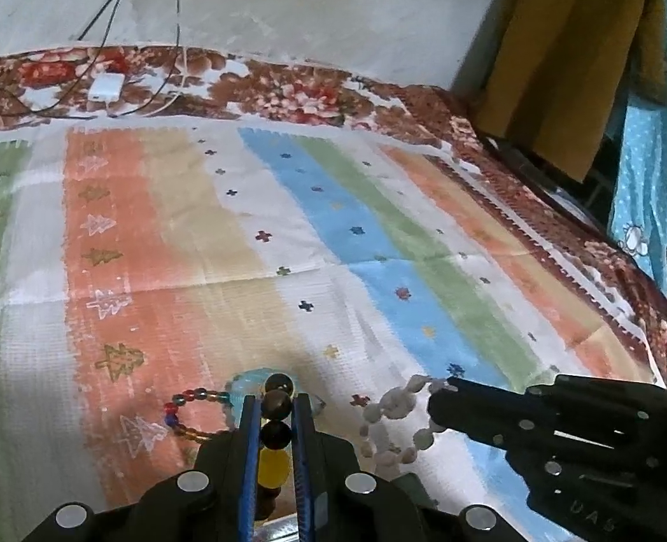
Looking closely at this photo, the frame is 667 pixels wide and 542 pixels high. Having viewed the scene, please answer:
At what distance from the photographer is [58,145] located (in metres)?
0.485

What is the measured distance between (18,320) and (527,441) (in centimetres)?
38.1

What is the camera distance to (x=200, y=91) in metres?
0.780

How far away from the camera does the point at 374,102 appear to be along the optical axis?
106.7 cm

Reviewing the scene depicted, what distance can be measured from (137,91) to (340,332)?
694mm

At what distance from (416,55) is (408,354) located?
1.182 metres

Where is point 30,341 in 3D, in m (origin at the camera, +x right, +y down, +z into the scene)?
(-0.253, 0.054, 0.254)

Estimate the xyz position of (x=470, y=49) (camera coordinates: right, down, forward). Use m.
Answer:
(0.550, -0.852, 1.273)

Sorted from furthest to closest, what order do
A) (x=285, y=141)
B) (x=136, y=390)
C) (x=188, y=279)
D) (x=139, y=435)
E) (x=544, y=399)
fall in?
(x=285, y=141)
(x=188, y=279)
(x=136, y=390)
(x=139, y=435)
(x=544, y=399)

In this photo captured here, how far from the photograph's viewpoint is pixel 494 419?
15.2cm

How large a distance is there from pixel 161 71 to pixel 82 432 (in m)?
0.848

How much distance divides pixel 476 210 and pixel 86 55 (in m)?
0.992

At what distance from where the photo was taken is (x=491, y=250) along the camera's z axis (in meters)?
0.696

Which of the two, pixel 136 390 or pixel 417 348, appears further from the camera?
pixel 417 348

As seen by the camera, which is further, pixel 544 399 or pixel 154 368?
pixel 154 368

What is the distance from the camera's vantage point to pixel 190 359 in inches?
12.19

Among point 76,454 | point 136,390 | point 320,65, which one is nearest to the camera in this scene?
point 76,454

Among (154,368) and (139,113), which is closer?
(154,368)

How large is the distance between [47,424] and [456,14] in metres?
1.540

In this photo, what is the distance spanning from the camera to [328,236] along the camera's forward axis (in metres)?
0.523

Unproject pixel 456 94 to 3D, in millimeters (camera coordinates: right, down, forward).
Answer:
(466, -650, 1293)

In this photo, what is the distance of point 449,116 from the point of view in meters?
1.187

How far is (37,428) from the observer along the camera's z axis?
20.5 centimetres
